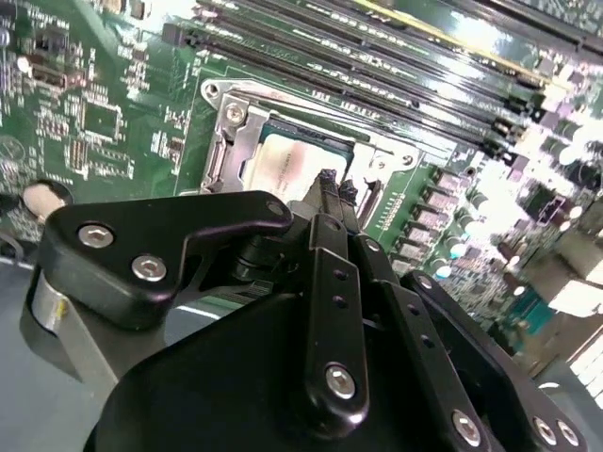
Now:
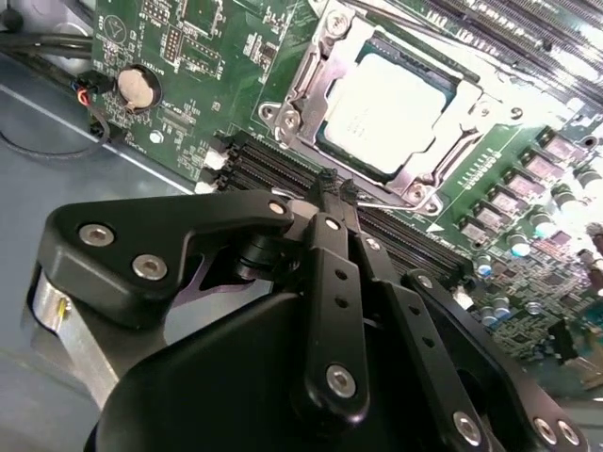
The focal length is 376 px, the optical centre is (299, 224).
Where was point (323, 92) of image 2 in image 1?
[236, 174]
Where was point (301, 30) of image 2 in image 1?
[202, 123]
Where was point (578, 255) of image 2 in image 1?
[491, 264]
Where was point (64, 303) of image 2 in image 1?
on the gripper
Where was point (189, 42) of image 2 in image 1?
[94, 150]
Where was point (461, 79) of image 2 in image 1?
[354, 142]
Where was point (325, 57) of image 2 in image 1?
[231, 143]
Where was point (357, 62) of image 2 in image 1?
[261, 143]
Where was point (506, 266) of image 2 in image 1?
hidden
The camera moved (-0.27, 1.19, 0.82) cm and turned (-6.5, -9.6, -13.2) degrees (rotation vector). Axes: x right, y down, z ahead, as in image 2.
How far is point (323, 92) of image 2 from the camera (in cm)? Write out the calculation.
Match in image 1: (236, 174)
Lens distortion: small
With the camera's turn undone = (236, 174) rotated by (6.5, 9.6, 13.2) degrees = (317, 125)
Shift in y = 125 − 92 = 33 px
Pixels from centre = 125 − 224 = -99 px
Depth = (focal length × move down − pixels from centre × move ahead) ÷ shift = (376 × 1.19 − (-99) × 0.82) ÷ 33 = (447.44 − (-81.18)) ÷ 33 = 528.62 ÷ 33 = 16.0 cm
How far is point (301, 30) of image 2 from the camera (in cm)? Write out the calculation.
Match in image 1: (202, 123)
Lens distortion: small
With the camera's turn undone = (202, 123) rotated by (6.5, 9.6, 13.2) degrees = (295, 66)
Shift in y = 66 − 30 = 36 px
Pixels from centre = 66 − 224 = -158 px
Depth = (focal length × move down − pixels from centre × move ahead) ÷ shift = (376 × 1.19 − (-158) × 0.82) ÷ 36 = (447.44 − (-129.56)) ÷ 36 = 577 ÷ 36 = 16.0 cm
